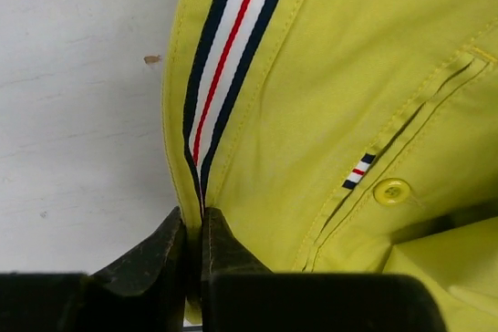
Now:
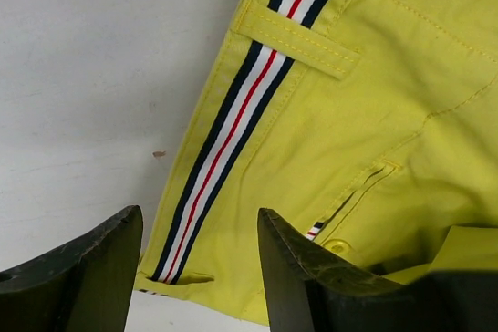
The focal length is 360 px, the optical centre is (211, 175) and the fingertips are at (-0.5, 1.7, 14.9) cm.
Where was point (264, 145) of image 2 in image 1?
[294, 30]
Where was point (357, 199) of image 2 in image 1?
[426, 117]
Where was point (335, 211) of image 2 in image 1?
[392, 136]
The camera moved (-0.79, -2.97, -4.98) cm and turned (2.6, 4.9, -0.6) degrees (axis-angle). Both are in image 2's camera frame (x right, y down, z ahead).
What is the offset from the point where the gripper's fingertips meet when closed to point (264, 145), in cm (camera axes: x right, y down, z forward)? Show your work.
Same point in image 1: (294, 30)
Lens distortion: small
Without the rotation = (294, 30) rotated by (-2.6, -4.9, 0.6) degrees = (262, 51)
Parallax in y = 51 - 145 = -94 px
Pixels from centre = 51 - 175 = -124 px
Depth = (focal length * move down - pixels from centre * move ahead) / parallax = (360 * (-2.97) - (-124) * (-4.98)) / (-94) = (-1069.2 - 617.52) / (-94) = -1686.72 / (-94) = 17.9 cm
Right of the camera = (x - centre x) * depth / focal length = (264 - 211) * 17.9 / 360 = 2.6 cm
Down from the camera = (y - centre y) * depth / focal length = (145 - 175) * 17.9 / 360 = -1.5 cm
Offset = (right, down, depth) - fingertips = (2.6, -1.5, 17.9) - (-0.5, 1.7, 14.9) = (3.1, -3.2, 3.0) cm
Between the fingers? no
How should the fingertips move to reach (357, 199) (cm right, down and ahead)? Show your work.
Same point in image 1: (426, 117)
Lens distortion: small
Without the rotation = (426, 117) rotated by (-2.6, -4.9, 0.6) degrees = (386, 138)
Parallax in y = 138 - 199 = -61 px
Pixels from centre = 138 - 175 = -37 px
Depth = (focal length * move down - pixels from centre * move ahead) / parallax = (360 * (-2.97) - (-37) * (-4.98)) / (-61) = (-1069.2 - 184.26) / (-61) = -1253.46 / (-61) = 20.5 cm
Right of the camera = (x - centre x) * depth / focal length = (357 - 211) * 20.5 / 360 = 8.3 cm
Down from the camera = (y - centre y) * depth / focal length = (199 - 175) * 20.5 / 360 = 1.4 cm
Offset = (right, down, depth) - fingertips = (8.3, 1.4, 20.5) - (-0.5, 1.7, 14.9) = (8.8, -0.3, 5.6) cm
Between the fingers? no
